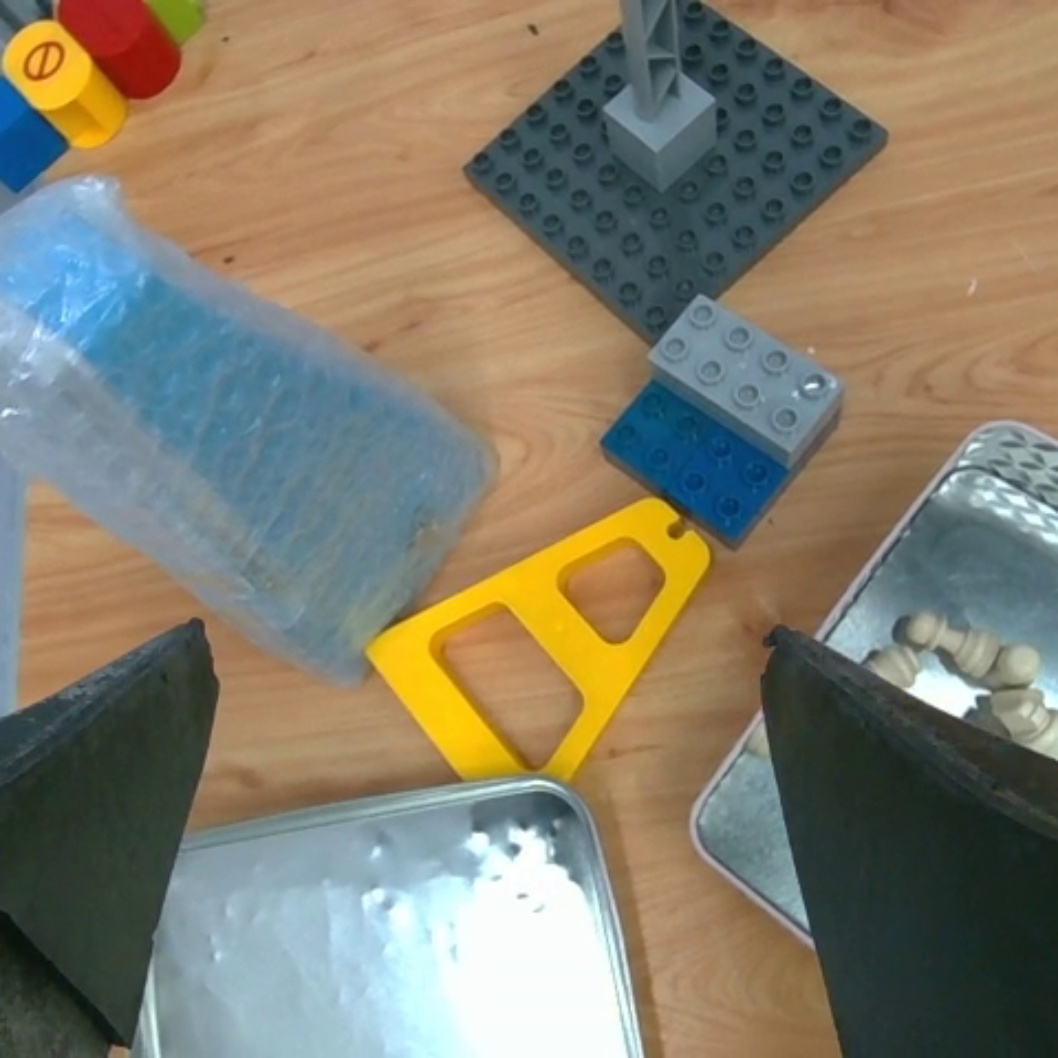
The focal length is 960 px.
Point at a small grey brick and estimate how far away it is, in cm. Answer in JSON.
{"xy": [750, 380], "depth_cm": 33.3}
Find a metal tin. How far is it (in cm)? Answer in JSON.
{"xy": [386, 926], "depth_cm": 34.0}
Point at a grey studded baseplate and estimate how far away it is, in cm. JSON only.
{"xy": [657, 247], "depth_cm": 39.3}
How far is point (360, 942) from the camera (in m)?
0.342
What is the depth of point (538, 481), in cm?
38.8
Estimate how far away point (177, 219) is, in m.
0.473
